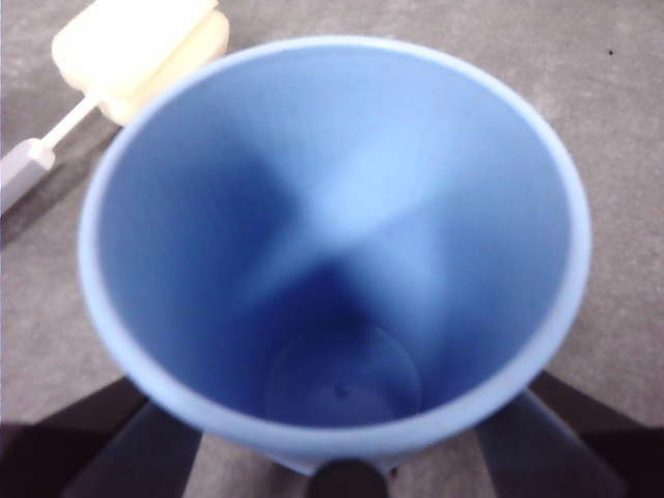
Going straight from the surface at x=125, y=212 to the cup brush near x=136, y=53 covers 15.6 cm.
Measured from the camera, the cup brush near x=136, y=53 is 20.4 cm away.
The surface at x=276, y=117 is at a depth of 10.1 cm.
The surface at x=443, y=265 and the surface at x=610, y=462 differ in depth, and the closer of them is the surface at x=610, y=462.
The surface at x=300, y=415 appears at a camera distance of 14.8 cm.
The distance from the camera to the surface at x=491, y=204 comes out to 9.5 cm.
From the surface at x=300, y=415 to the surface at x=610, y=462 it is 9.1 cm.
